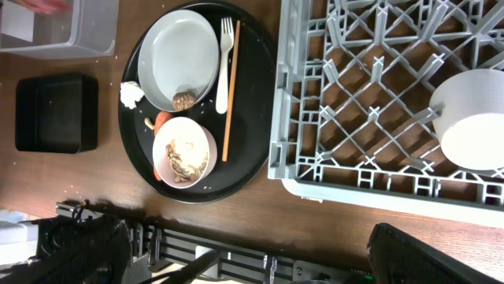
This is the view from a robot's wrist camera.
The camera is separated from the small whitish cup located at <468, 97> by 9 inches.
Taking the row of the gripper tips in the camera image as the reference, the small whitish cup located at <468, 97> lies above it.
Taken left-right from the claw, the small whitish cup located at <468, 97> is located 8 inches to the right.
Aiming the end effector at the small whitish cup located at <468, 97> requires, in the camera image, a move up.
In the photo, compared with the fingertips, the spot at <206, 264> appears lower.
